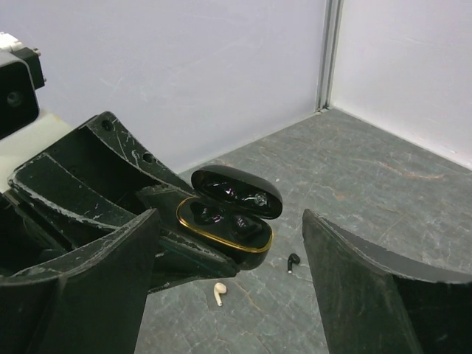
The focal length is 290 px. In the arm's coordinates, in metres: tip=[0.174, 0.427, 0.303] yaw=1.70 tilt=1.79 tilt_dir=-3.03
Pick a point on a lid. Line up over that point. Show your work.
Lid: at (233, 187)
Where the gripper would land: (231, 224)
Gap right in the image ~ 0.002 m
Gap up in the image ~ 0.017 m
Image right, in the arm's axes = (cos(yaw), sin(yaw)) = (cos(1.70), sin(1.70)) = (-0.129, 0.992)
Image up, in the arm's axes = (-sin(yaw), cos(yaw)) = (-0.992, -0.129)
Move = gap right * image right + gap up * image up = 0.002 * (-0.129, 0.992) + 0.017 * (-0.992, -0.129) = (-0.017, 0.000) m
New position = tip + move = (0.174, 0.427) + (-0.017, 0.000) = (0.157, 0.427) m
Length of the move = sqrt((-0.017)**2 + 0.000**2) = 0.017 m
Already lined up (within 0.02 m)? 0.017 < 0.02, so yes
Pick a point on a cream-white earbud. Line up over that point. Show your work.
Cream-white earbud: at (220, 289)
Where the gripper would land: (231, 224)
Gap right in the image ~ -0.041 m
Gap up in the image ~ 0.127 m, after correcting for the viewing angle (in raw pixels, the point is below the landing spot)
Image right, in the arm's axes = (cos(yaw), sin(yaw)) = (cos(1.70), sin(1.70)) = (-0.129, 0.992)
Image up, in the arm's axes = (-sin(yaw), cos(yaw)) = (-0.992, -0.129)
Move = gap right * image right + gap up * image up = -0.041 * (-0.129, 0.992) + 0.127 * (-0.992, -0.129) = (-0.121, -0.057) m
New position = tip + move = (0.174, 0.427) + (-0.121, -0.057) = (0.053, 0.370) m
Length of the move = sqrt((-0.121)**2 + (-0.057)**2) = 0.134 m
Already lined up (within 0.02 m)? 0.134 >= 0.02, so no
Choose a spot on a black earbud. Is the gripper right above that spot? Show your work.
Black earbud: at (293, 258)
Where the gripper would land: (231, 224)
Gap right in the image ~ 0.073 m
Gap up in the image ~ 0.174 m, after correcting for the viewing angle (in raw pixels, the point is below the landing spot)
Image right, in the arm's axes = (cos(yaw), sin(yaw)) = (cos(1.70), sin(1.70)) = (-0.129, 0.992)
Image up, in the arm's axes = (-sin(yaw), cos(yaw)) = (-0.992, -0.129)
Move = gap right * image right + gap up * image up = 0.073 * (-0.129, 0.992) + 0.174 * (-0.992, -0.129) = (-0.182, 0.050) m
New position = tip + move = (0.174, 0.427) + (-0.182, 0.050) = (-0.008, 0.477) m
Length of the move = sqrt((-0.182)**2 + 0.050**2) = 0.189 m
Lined up (within 0.02 m)? 0.189 >= 0.02, so no
